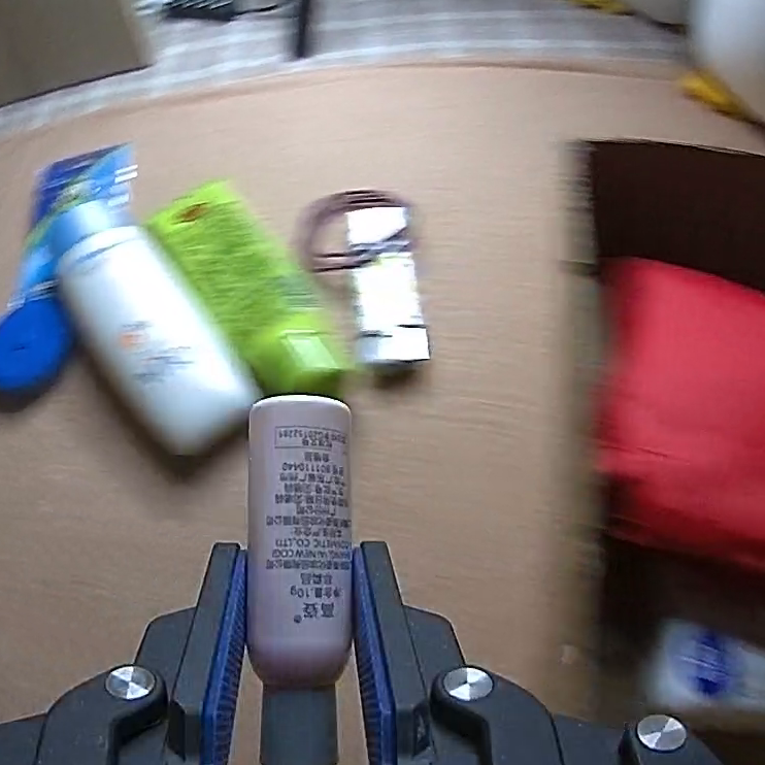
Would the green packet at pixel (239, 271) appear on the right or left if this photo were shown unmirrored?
left

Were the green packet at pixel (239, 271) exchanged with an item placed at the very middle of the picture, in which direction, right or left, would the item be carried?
left

